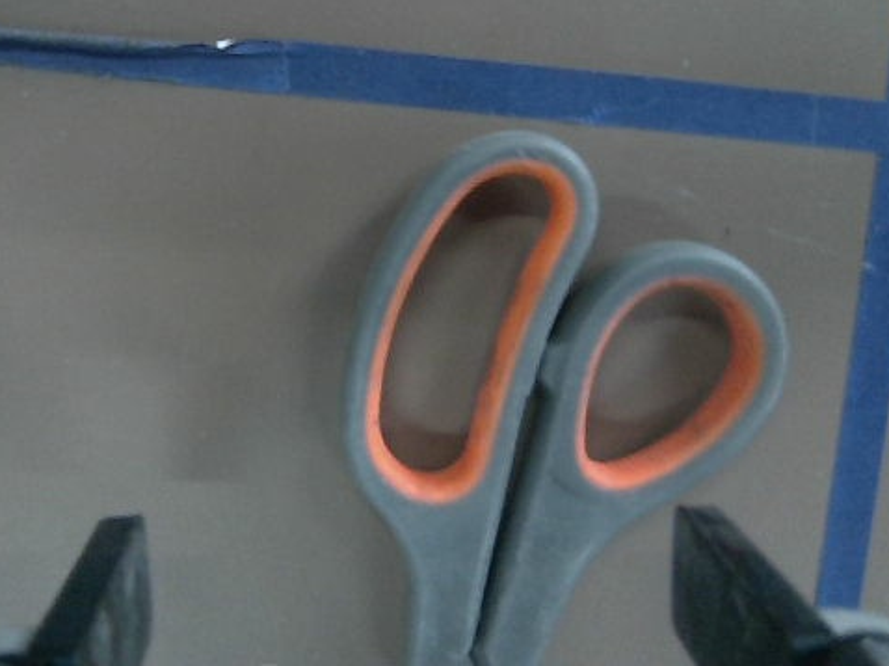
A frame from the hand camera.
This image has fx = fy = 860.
For alignment with the scissors at (540, 389), the direction of travel is right.
The approach-axis offset between the TCP and the scissors at (540, 389) is 0.9 centimeters.
On the wrist cam picture, the scissors at (540, 389) is away from where the fingers aim, vertically, by 2.5 centimeters up.
